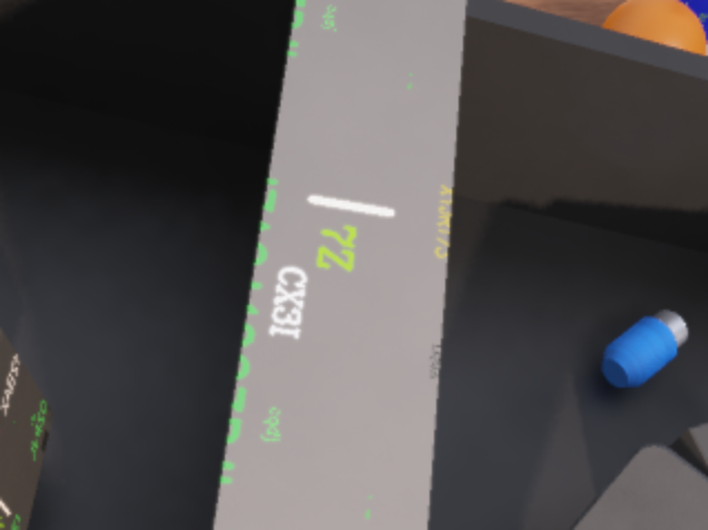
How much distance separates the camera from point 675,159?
59.9 centimetres

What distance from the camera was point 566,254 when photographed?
0.637 m

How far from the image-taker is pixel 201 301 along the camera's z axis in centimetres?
57.8

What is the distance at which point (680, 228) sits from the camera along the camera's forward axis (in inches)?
25.31

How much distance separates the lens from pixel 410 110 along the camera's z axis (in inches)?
16.23

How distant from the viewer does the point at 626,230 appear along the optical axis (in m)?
0.649

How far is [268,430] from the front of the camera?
1.144 ft

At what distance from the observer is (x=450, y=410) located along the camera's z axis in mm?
578

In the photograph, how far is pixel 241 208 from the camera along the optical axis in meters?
0.607
